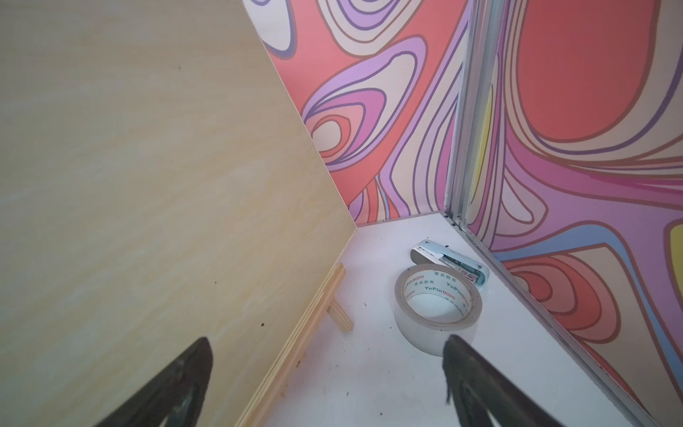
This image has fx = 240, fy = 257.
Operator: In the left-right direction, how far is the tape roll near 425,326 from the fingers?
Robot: Right 106 mm.
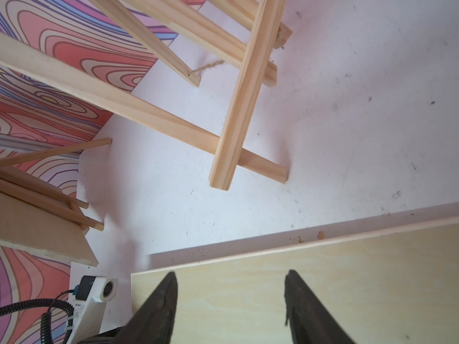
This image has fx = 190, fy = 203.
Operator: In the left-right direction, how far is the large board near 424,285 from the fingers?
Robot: Right 126 mm.
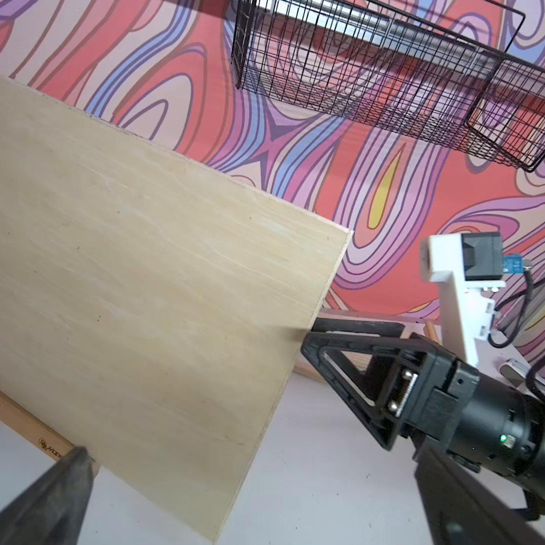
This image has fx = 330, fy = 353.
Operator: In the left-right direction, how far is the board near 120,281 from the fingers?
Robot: Left 116 mm.
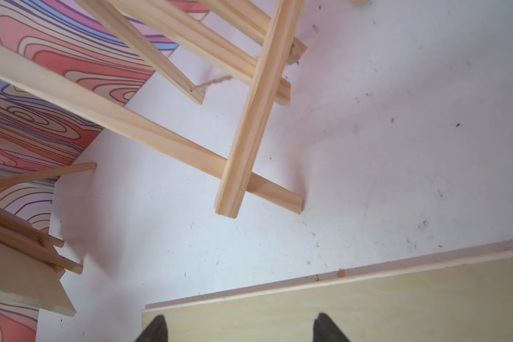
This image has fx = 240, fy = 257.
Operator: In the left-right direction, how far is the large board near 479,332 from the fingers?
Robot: Right 133 mm.
